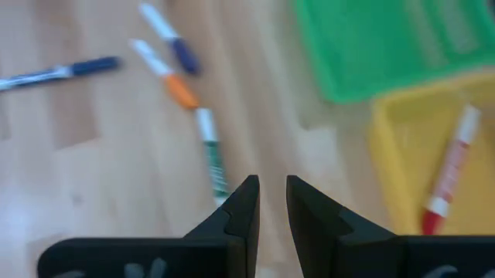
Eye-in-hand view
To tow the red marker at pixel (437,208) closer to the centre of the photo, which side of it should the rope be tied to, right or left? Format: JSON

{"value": "left"}

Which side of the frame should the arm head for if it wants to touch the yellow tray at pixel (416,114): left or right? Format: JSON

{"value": "right"}

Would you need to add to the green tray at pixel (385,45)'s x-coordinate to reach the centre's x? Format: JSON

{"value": "no"}

